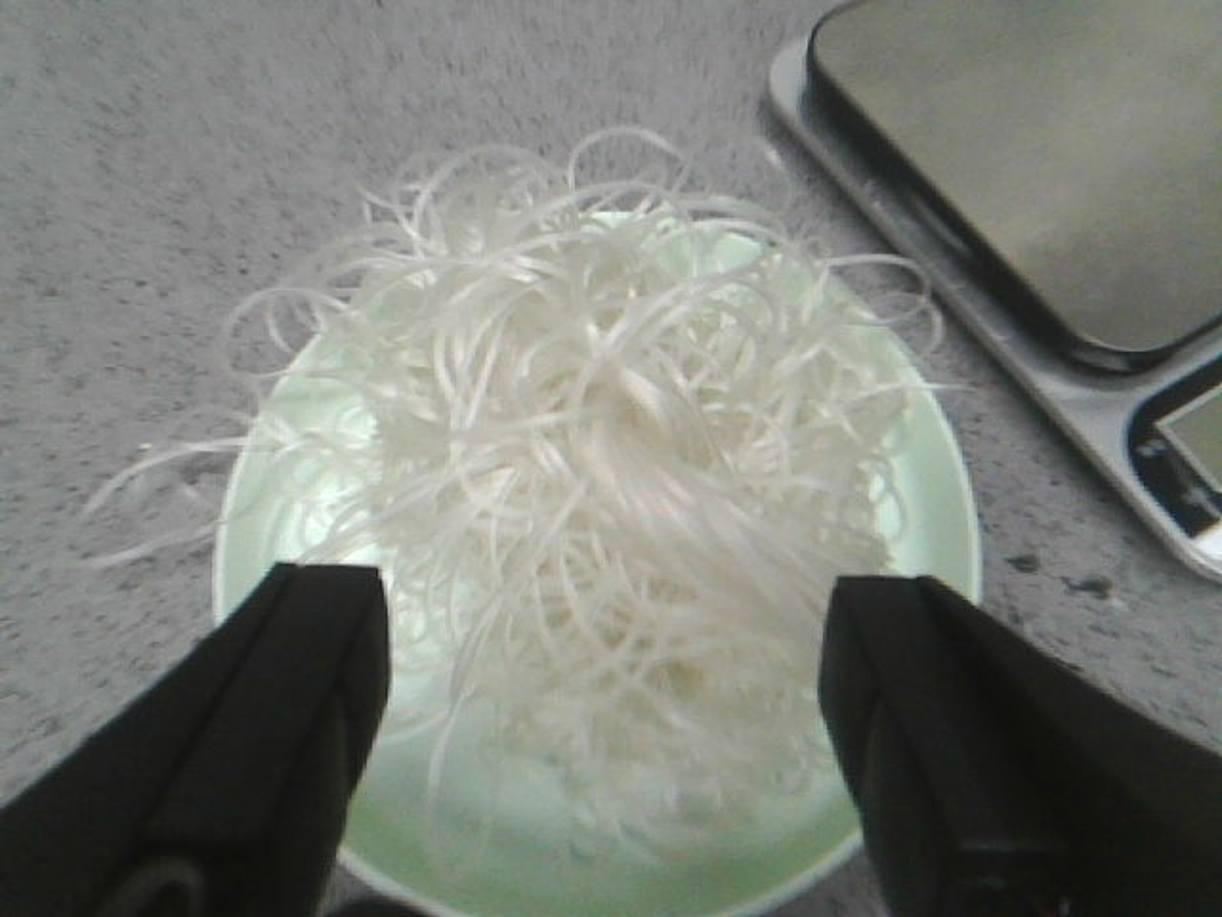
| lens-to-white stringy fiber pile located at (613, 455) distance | 0.173 m. |
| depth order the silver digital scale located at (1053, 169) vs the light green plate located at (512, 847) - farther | The silver digital scale. |
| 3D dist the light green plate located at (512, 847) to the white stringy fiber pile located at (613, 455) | 0.094 m. |
